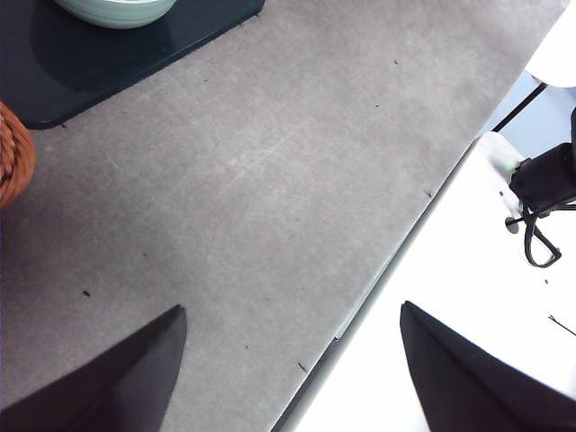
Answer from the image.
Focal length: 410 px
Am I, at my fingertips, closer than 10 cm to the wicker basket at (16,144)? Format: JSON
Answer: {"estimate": false}
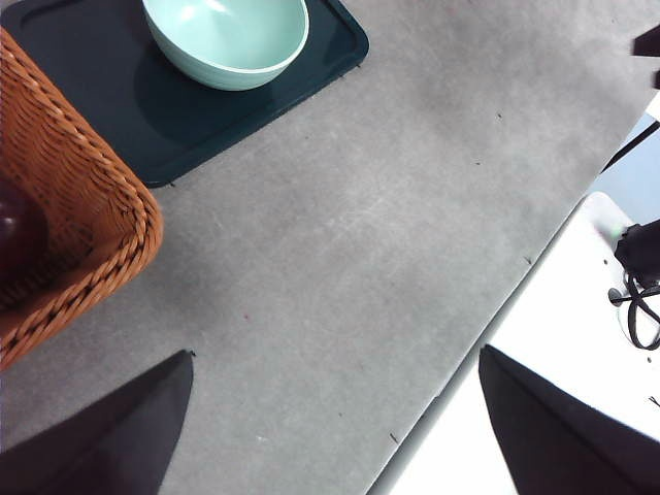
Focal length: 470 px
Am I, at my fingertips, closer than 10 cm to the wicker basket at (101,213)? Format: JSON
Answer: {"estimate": false}
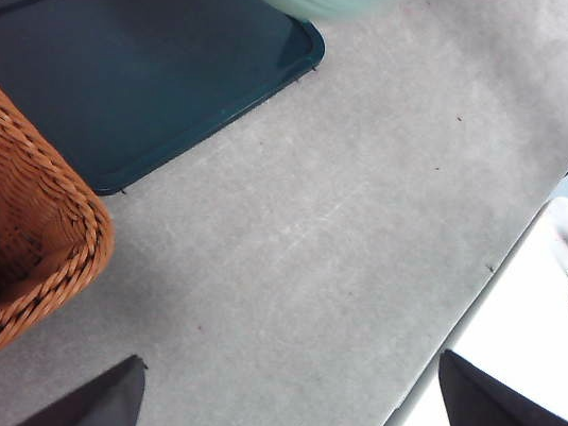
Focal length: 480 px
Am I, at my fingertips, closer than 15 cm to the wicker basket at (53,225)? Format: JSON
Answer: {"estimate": false}
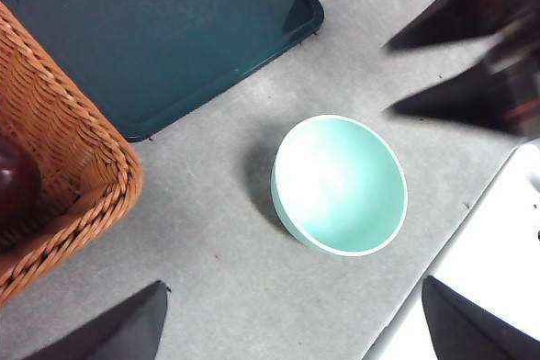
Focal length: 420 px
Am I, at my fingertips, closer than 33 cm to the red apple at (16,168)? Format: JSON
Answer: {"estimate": true}
